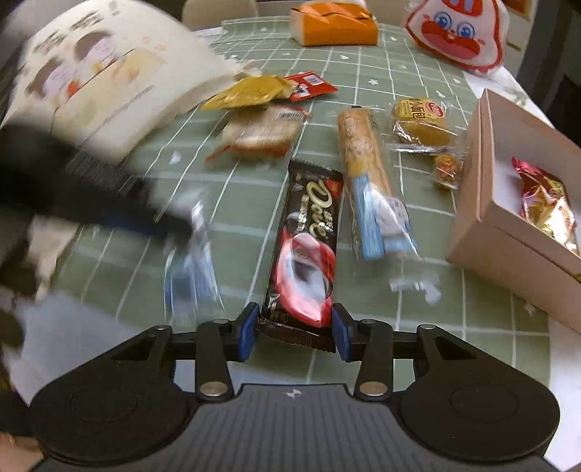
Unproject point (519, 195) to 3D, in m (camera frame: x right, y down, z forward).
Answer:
(0.243, -0.053, 0.213)

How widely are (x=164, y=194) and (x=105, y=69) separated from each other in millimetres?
189

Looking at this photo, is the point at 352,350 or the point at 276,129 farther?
the point at 276,129

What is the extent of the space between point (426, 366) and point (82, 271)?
0.274 meters

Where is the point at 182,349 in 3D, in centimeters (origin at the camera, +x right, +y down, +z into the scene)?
(-3.7, 3.4, 7.9)

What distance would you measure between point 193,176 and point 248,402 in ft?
0.765

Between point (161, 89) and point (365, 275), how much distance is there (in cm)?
31.5

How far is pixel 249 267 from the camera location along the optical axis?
19.3cm

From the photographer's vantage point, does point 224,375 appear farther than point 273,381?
No

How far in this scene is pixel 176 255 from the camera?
0.200m

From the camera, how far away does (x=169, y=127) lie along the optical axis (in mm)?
296

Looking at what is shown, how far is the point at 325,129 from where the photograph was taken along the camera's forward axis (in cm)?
26.8

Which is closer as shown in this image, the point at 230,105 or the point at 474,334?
the point at 474,334

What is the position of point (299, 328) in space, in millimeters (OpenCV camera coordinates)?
(2, 39, 125)

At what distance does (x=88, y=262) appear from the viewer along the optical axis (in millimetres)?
204

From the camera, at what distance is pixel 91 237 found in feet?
0.714

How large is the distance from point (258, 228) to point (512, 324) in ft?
0.714

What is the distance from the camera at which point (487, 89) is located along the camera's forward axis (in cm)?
20.5

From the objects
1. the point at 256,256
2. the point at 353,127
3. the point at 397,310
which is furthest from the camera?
the point at 353,127

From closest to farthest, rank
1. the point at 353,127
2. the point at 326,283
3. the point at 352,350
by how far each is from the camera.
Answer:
1. the point at 352,350
2. the point at 326,283
3. the point at 353,127

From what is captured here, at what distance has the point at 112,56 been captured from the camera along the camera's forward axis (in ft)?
0.691

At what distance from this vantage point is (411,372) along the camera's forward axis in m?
0.140

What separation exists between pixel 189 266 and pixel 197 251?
14 mm
